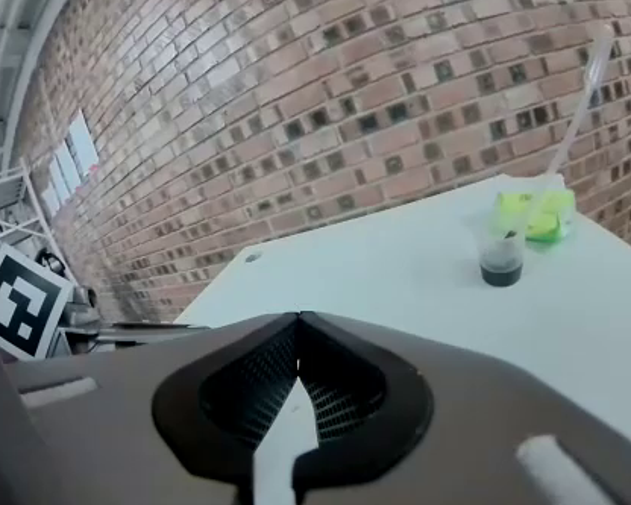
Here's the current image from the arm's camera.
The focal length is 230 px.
From the camera's viewpoint, the closer of the small dark-filled cup @ (502,263) and point (354,220) is the small dark-filled cup @ (502,263).
Of point (348,44) and point (223,76), the one nearer the lens is point (348,44).
The straight-line distance between point (143,79) and the small dark-filled cup @ (502,263) is 103.7 centimeters.
Of the two, point (143,79) and point (319,61), the one nearest the camera is point (319,61).
The camera's distance to point (179,23) comes out to 40.0 centimeters.
